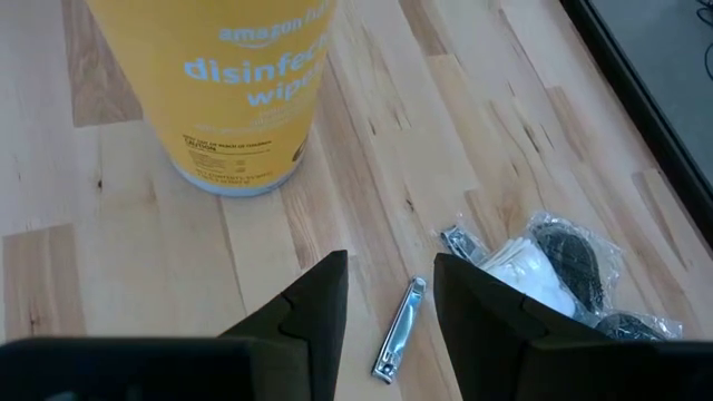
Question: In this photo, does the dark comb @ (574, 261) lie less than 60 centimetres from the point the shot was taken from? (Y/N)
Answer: Y

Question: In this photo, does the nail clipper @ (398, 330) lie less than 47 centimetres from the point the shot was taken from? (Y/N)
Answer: Y

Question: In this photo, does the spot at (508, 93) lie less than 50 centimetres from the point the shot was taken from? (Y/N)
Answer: Y

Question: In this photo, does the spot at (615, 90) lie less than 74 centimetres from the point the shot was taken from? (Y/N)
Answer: Y

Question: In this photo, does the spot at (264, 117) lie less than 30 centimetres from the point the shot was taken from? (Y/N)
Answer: Y

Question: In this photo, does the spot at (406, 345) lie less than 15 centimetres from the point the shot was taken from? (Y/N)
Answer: N

